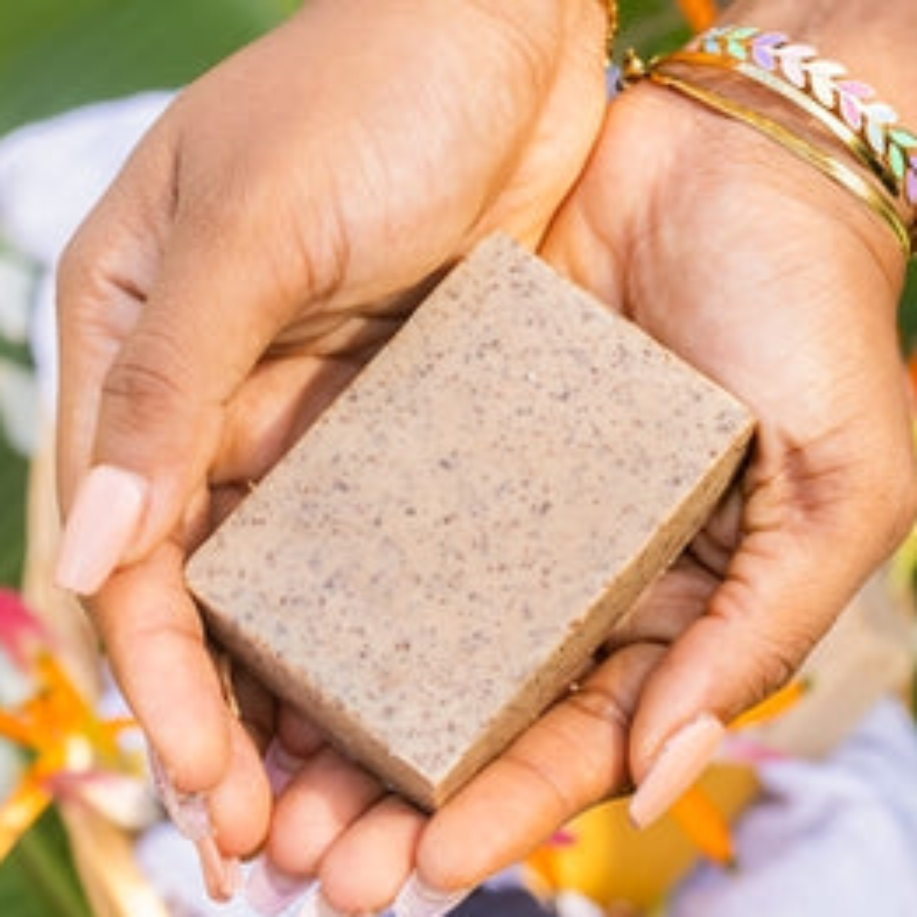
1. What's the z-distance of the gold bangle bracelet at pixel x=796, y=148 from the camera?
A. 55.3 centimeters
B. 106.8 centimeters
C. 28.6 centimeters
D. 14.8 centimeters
A
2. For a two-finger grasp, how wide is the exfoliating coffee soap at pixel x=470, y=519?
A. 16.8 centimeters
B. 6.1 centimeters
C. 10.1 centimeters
B
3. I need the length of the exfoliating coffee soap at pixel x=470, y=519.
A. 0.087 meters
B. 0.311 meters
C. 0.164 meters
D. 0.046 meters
A
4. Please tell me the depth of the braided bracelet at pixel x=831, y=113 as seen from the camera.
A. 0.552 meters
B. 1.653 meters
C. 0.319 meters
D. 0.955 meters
A
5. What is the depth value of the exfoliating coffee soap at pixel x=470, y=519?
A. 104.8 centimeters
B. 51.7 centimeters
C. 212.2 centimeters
B
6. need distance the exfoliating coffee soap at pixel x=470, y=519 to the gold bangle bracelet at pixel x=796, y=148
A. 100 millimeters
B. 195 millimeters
A
